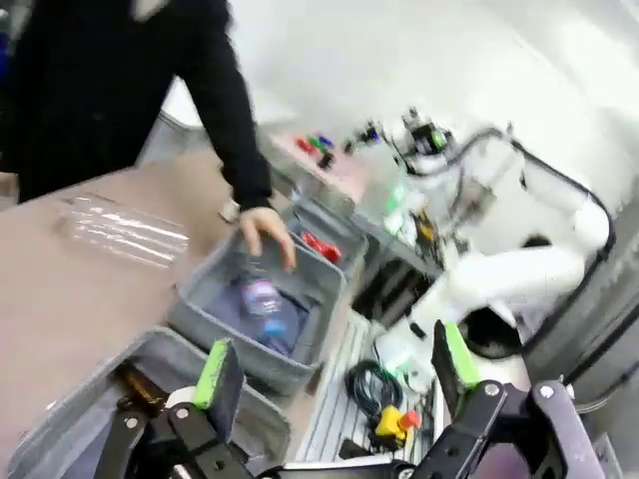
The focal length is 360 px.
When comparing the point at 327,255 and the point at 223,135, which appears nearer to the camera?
the point at 223,135

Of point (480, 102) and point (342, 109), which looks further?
point (342, 109)

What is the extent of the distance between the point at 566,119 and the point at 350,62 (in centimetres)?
203.5

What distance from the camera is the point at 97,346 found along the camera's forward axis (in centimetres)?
40.0

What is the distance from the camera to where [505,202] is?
9.641ft

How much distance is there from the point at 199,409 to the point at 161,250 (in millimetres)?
574

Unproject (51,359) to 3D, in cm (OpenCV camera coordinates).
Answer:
(-32.8, 14.0, 34.1)

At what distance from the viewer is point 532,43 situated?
239.2 centimetres

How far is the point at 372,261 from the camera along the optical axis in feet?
6.851

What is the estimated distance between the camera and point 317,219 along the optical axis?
1039 mm

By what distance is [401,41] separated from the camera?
2.789 meters

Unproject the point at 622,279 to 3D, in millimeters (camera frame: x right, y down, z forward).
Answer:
(2292, 265, 2045)

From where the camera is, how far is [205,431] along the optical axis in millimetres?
87

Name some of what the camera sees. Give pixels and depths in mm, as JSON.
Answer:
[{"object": "basket", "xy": [344, 225], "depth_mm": 1042}]

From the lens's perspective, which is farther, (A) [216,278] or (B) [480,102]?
(B) [480,102]

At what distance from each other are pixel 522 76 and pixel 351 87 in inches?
61.50

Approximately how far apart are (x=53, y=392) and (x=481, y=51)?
339.6cm

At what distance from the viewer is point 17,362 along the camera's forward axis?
0.995 feet
